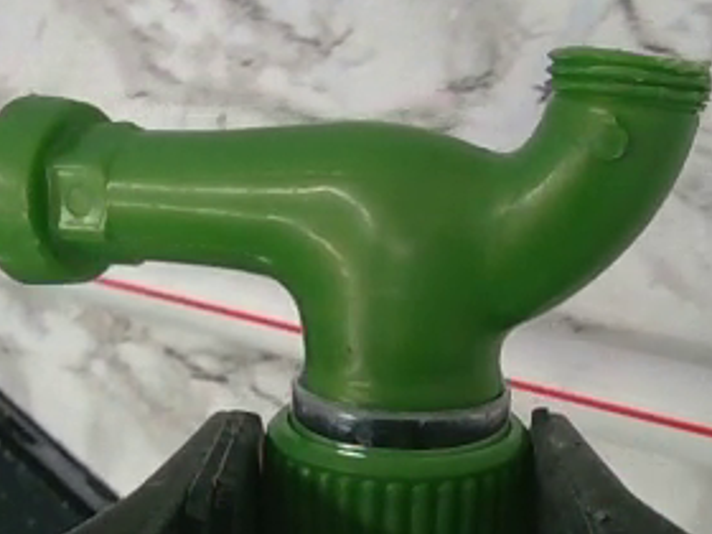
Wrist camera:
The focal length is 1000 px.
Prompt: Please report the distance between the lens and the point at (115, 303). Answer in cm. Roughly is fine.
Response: Approximately 35 cm

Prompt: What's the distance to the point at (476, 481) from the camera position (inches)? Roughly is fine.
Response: Approximately 5 in

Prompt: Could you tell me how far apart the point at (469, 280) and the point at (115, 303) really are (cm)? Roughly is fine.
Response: Approximately 25 cm

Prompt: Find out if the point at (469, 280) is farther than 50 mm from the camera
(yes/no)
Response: Yes

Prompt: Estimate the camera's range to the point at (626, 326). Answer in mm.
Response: Approximately 272 mm

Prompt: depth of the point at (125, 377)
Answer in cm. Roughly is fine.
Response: Approximately 39 cm

